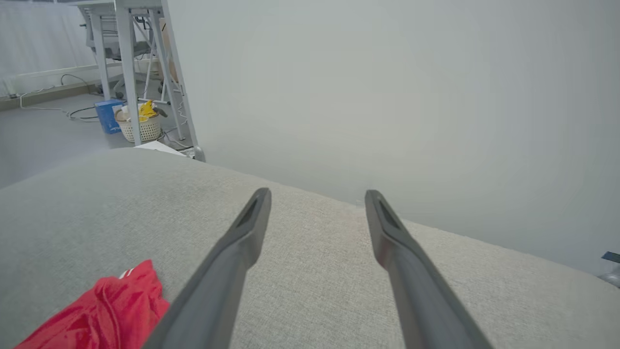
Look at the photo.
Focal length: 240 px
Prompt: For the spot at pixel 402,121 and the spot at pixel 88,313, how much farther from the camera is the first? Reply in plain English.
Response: Compared with the spot at pixel 88,313, the spot at pixel 402,121 is farther from the lens by 30.6 cm.

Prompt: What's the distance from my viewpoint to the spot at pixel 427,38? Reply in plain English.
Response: From the lens, the spot at pixel 427,38 is about 42.3 cm away.

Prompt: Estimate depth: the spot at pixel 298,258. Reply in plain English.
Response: The range from the camera to the spot at pixel 298,258 is 30.8 cm.

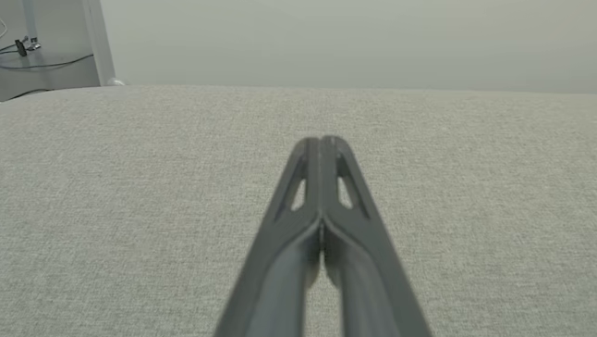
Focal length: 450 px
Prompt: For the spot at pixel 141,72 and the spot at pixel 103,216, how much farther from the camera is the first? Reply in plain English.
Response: Compared with the spot at pixel 103,216, the spot at pixel 141,72 is farther from the lens by 44.1 cm.

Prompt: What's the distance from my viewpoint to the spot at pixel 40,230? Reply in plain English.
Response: From the lens, the spot at pixel 40,230 is about 29.8 cm away.

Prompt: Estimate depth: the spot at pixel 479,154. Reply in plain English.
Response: The range from the camera to the spot at pixel 479,154 is 36.1 cm.

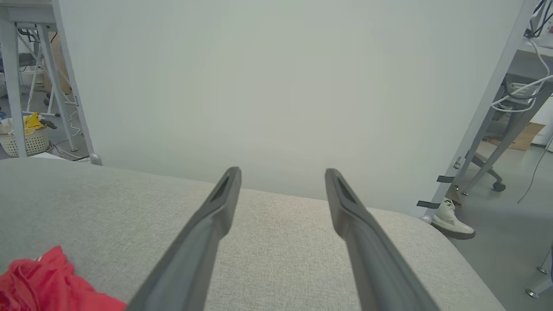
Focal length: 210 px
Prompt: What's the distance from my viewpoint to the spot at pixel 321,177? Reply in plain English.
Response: From the lens, the spot at pixel 321,177 is about 65.4 cm away.

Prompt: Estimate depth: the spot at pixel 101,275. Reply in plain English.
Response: The range from the camera to the spot at pixel 101,275 is 25.2 cm.

